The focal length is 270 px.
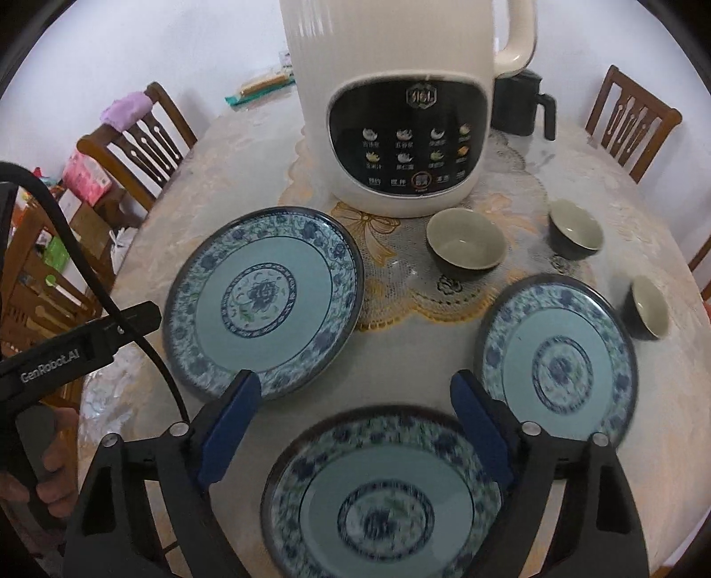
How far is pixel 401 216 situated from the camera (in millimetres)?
223

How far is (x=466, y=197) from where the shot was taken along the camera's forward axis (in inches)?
9.40

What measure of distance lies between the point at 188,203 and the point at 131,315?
0.867 ft

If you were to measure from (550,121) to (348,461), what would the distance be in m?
0.454

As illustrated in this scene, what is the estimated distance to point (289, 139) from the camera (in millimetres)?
349

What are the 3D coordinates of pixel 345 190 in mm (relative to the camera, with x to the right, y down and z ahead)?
(-8, -89, 213)

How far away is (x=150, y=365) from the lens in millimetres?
195

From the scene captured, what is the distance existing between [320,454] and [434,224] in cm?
17.0

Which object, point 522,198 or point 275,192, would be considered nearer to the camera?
point 522,198

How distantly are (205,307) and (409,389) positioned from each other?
0.578 feet

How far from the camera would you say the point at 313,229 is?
22.4 centimetres

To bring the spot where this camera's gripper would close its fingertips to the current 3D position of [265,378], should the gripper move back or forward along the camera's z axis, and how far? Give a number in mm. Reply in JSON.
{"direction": "forward", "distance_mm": 42}

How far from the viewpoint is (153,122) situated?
58.5cm

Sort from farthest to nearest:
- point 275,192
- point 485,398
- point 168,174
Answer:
point 168,174 > point 275,192 > point 485,398

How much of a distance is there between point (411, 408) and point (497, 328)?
0.077 metres

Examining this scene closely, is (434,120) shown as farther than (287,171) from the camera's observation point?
No

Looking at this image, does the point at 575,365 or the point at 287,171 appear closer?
the point at 575,365

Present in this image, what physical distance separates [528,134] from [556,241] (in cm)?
24.8

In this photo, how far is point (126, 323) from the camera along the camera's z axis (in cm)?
11.0

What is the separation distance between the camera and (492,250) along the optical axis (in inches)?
6.94

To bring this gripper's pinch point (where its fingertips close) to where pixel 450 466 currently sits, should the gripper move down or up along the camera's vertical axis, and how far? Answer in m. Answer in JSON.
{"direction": "down", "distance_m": 0.060}

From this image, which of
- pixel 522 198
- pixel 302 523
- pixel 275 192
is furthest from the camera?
pixel 275 192

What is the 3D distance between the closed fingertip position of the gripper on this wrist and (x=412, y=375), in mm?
53

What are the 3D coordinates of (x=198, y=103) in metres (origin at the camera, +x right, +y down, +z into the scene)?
(-0.661, -0.821, 0.789)

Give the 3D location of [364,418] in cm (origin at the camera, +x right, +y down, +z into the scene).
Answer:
(0.5, 6.8, 14.5)

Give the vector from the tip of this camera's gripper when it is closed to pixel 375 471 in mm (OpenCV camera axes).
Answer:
(10, 63, 7)

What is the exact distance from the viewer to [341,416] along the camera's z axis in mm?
146
